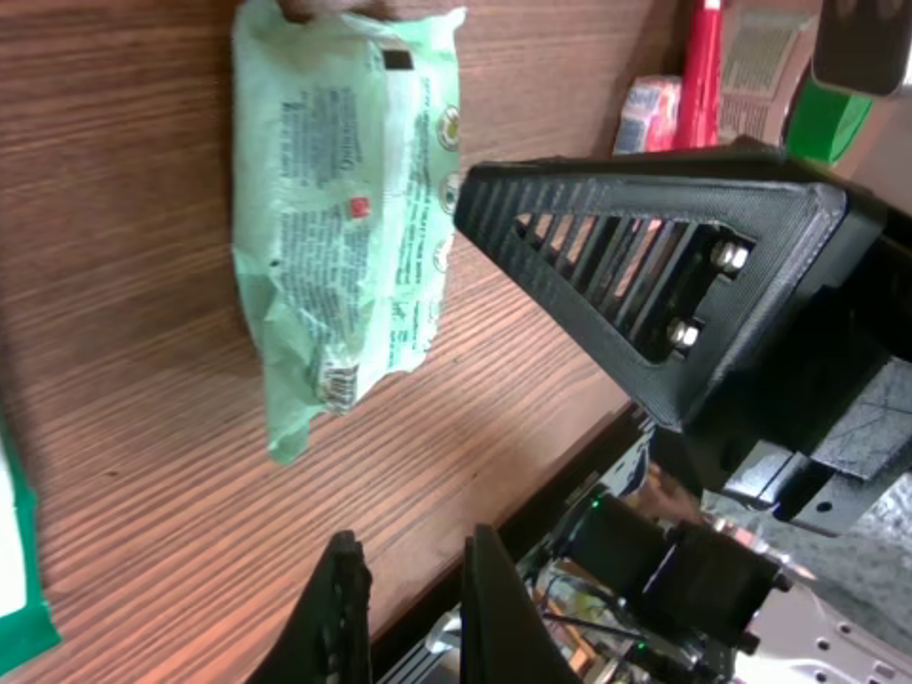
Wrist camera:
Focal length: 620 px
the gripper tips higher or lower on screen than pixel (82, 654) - higher
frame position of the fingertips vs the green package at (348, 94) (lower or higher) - lower
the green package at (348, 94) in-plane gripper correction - 19 millimeters left, 61 millimeters up
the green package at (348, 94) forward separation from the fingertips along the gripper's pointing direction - 85 millimeters
